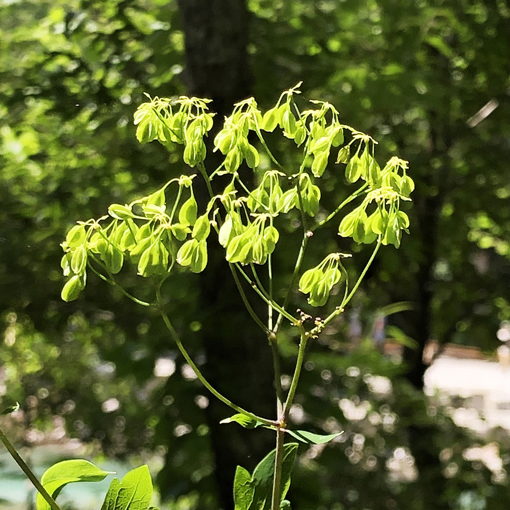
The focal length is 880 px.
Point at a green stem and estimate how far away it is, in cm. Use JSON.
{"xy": [203, 378], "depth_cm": 22.3}
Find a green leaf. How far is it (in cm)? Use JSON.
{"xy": [312, 437], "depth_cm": 22.3}
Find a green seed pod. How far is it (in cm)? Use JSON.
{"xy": [188, 211], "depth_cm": 22.0}
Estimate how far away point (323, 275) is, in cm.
21.2
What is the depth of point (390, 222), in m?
0.208
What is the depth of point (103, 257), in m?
0.209
